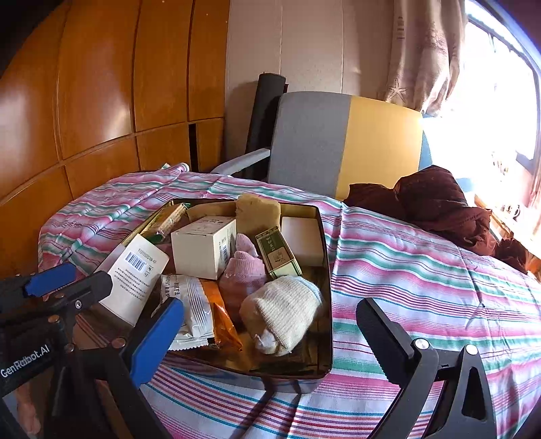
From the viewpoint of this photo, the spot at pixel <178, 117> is 37.3 inches away.
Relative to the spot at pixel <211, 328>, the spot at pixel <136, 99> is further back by 19.5 inches.
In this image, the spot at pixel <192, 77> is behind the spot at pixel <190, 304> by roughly 29.2 inches.
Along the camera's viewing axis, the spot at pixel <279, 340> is 5.4 inches out.
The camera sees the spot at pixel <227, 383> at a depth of 5.9 inches.
